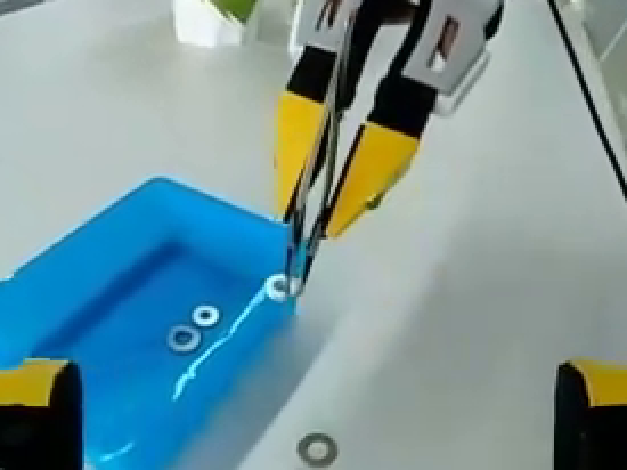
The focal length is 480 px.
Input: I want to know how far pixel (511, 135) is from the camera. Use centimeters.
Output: Roughly 51.9 cm.
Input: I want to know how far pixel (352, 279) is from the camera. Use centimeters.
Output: Roughly 32.6 cm.
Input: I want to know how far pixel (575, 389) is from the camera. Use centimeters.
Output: Roughly 9.3 cm.
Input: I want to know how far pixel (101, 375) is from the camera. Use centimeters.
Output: Roughly 24.2 cm.
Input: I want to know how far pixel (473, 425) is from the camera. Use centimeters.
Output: Roughly 23.9 cm.
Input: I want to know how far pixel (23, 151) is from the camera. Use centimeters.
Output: Roughly 41.2 cm.
